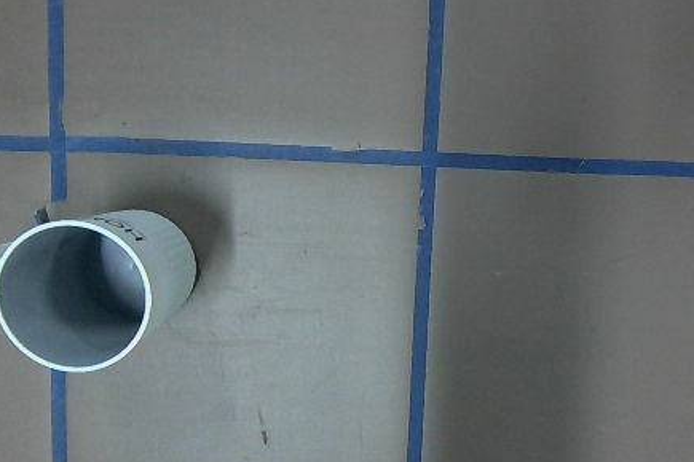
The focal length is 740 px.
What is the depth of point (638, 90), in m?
0.483
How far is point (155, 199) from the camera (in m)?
0.486
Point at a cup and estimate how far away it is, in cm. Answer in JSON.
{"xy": [83, 285], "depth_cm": 48.3}
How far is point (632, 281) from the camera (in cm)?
49.8
